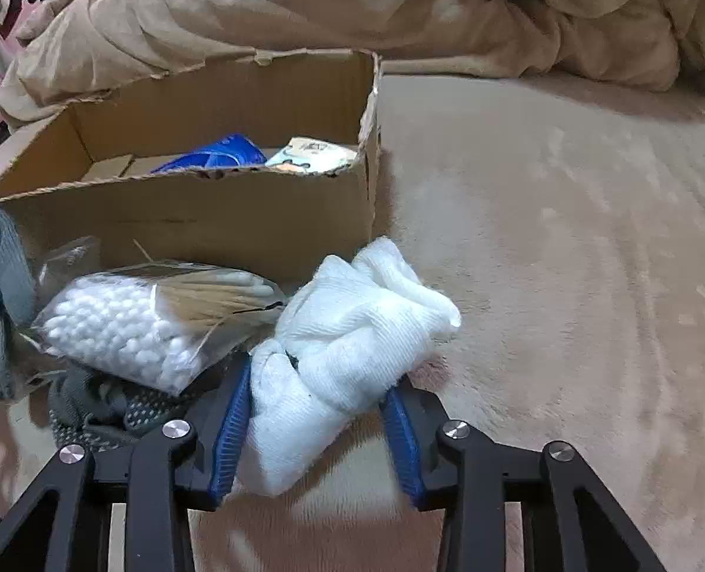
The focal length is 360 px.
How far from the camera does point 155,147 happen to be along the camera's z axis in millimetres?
237

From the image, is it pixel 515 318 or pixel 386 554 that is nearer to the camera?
pixel 386 554

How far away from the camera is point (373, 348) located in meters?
0.104

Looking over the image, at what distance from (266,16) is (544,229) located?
320 millimetres

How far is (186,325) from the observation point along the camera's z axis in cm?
10.0

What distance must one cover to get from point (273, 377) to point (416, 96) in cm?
27.4

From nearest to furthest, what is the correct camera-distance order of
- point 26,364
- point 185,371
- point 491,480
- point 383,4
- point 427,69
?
point 491,480
point 185,371
point 26,364
point 383,4
point 427,69

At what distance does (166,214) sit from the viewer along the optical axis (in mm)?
132

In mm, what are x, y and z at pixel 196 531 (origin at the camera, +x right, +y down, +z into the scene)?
(-60, 103, 114)

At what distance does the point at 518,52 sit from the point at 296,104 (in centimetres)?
26.6

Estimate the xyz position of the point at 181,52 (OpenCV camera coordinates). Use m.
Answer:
(-0.191, -0.270, 0.320)

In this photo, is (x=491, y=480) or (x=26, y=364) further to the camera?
(x=26, y=364)

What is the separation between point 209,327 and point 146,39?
43.2cm

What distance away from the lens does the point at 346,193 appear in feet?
0.388

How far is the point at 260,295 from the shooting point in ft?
0.471

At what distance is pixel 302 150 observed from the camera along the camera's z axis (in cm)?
18.0

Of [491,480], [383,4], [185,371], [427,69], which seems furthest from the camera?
[427,69]

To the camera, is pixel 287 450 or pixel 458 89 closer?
pixel 287 450

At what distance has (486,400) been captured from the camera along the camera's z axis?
13.6cm

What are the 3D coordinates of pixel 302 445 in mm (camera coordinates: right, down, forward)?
(-15, 51, 107)

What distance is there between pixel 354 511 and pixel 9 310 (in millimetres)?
178

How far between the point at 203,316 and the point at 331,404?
5.3cm

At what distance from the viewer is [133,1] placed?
29.8cm
